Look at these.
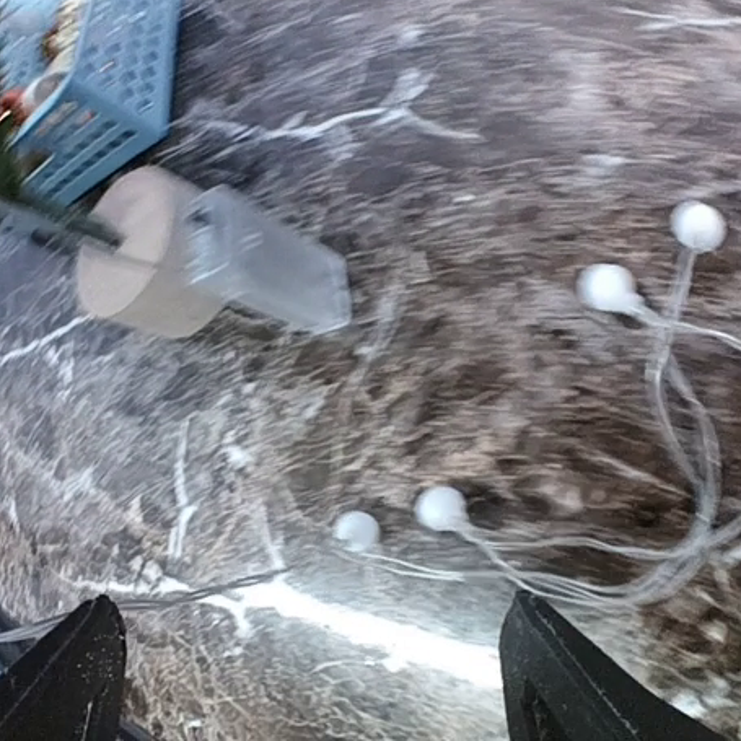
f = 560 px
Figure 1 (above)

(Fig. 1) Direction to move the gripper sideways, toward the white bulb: right.
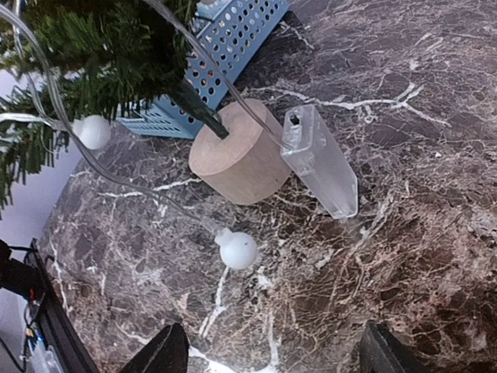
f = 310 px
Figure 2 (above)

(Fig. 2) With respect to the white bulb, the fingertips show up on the right side of the frame.
